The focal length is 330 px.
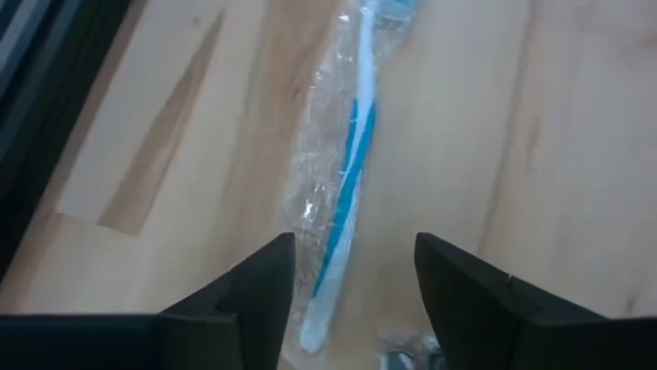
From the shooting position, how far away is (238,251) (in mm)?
122

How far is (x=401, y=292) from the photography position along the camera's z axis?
0.113 metres

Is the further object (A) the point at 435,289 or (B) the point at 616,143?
(B) the point at 616,143

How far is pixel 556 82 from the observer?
0.124m

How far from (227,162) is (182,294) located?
0.052m

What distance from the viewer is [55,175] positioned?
0.137 meters

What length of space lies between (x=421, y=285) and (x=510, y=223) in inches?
1.67

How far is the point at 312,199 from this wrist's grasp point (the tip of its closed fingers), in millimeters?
26

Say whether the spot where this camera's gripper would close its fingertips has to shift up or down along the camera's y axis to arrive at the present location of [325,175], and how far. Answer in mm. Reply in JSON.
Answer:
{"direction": "up", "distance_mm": 24}

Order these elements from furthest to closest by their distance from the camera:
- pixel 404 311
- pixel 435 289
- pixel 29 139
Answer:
1. pixel 29 139
2. pixel 404 311
3. pixel 435 289

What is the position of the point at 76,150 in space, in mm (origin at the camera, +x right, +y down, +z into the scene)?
(-107, -16, 139)

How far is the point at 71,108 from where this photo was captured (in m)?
0.141

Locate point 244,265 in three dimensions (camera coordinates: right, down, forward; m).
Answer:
(-0.020, 0.018, 0.077)

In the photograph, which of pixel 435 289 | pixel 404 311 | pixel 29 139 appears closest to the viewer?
pixel 435 289

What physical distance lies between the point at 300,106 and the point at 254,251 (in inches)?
2.32

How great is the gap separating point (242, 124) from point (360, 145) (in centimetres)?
4.8

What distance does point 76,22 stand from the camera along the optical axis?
142 mm

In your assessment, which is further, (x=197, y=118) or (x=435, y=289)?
(x=197, y=118)

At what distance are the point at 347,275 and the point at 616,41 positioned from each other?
5.31 inches

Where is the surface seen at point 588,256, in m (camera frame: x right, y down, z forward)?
(0.086, 0.023, 0.110)

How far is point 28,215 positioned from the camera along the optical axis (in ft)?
0.436

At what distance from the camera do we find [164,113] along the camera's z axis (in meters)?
0.139

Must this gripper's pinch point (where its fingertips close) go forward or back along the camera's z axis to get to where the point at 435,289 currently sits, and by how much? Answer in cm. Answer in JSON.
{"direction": "back", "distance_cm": 2.1}

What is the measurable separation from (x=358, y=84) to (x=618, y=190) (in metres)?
0.099

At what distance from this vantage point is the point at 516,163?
0.390 ft

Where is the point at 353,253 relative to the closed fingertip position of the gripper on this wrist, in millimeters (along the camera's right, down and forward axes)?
(-2, 4, 8)
